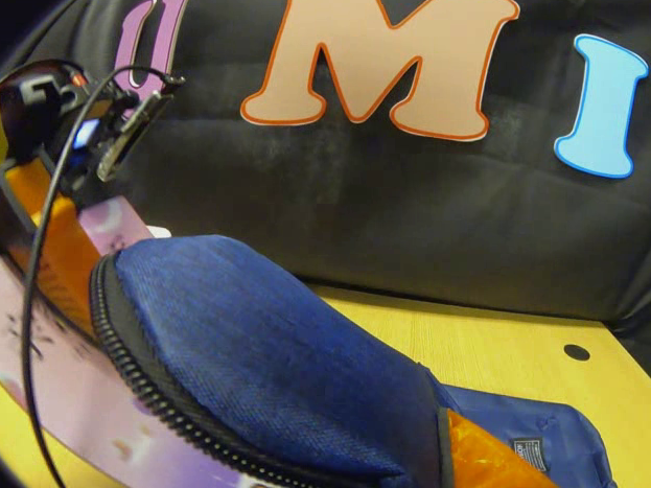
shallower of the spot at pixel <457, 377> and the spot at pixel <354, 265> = spot at pixel <457, 377>
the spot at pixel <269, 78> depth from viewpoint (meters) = 0.43
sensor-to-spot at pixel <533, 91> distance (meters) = 0.38
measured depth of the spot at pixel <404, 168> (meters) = 0.47
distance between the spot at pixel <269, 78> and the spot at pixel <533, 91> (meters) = 0.38
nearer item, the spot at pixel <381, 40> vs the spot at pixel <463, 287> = spot at pixel <381, 40>
